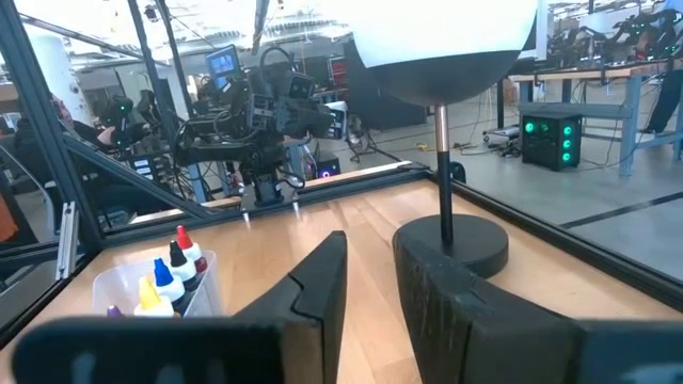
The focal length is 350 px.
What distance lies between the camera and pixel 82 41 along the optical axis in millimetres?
3193

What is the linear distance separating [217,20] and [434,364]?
3734 millimetres

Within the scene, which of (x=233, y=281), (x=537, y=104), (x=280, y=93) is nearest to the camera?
(x=233, y=281)

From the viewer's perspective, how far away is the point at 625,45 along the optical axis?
2.723 m

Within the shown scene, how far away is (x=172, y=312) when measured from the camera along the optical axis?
0.289 metres

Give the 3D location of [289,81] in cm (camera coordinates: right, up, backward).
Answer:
(-8.9, 19.7, -61.2)

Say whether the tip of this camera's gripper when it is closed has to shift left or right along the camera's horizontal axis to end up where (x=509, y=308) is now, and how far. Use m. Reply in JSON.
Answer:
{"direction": "right", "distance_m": 0.019}

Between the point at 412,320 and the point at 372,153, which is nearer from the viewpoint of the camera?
the point at 412,320

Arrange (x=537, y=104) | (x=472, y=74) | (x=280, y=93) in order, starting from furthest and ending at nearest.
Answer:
(x=537, y=104) → (x=280, y=93) → (x=472, y=74)

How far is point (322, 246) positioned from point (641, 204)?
3303 millimetres

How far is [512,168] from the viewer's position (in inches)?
147.81

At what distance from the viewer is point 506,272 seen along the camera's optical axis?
42.1 cm

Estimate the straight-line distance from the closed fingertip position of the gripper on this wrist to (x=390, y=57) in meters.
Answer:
0.292

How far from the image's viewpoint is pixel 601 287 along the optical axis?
1.209ft

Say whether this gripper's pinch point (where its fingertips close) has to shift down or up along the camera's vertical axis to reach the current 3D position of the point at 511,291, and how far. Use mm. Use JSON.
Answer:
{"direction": "down", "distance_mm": 92}

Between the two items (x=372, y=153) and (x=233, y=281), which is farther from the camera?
(x=372, y=153)

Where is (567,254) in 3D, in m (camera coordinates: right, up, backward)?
(0.289, -0.078, -0.436)

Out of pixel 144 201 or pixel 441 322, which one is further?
pixel 144 201

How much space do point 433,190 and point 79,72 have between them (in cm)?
389.3

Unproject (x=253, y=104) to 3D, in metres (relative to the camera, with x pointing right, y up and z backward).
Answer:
(-0.140, 0.145, -0.561)

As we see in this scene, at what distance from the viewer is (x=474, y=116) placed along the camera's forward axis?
5.160 meters

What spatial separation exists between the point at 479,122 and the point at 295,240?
200.80 inches

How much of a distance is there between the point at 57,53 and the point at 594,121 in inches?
225.68

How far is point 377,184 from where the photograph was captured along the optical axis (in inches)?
31.74

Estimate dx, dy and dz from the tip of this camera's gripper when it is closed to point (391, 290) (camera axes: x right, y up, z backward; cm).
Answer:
(5.2, -10.0, -31.1)

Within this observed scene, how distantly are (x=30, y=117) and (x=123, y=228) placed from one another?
265mm

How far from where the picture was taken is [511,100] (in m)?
4.935
